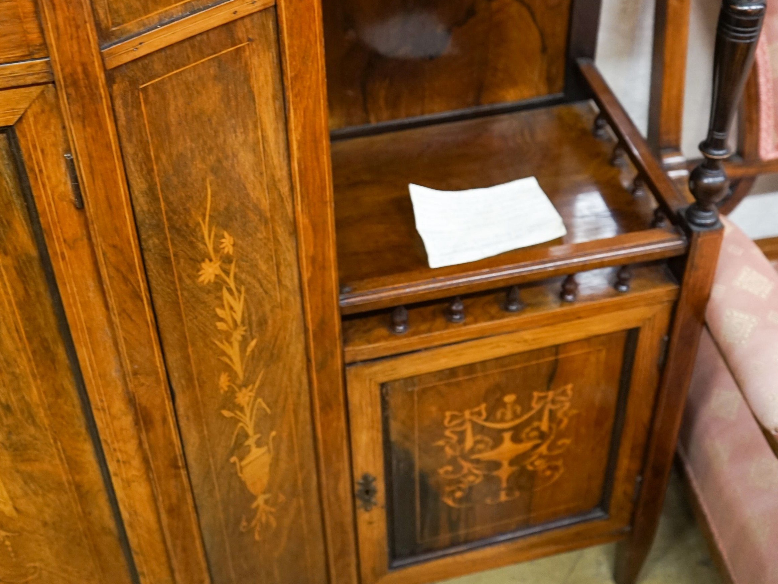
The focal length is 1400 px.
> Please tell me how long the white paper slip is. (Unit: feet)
Around 0.5 feet
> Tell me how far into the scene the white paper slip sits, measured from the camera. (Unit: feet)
Around 4.8 feet
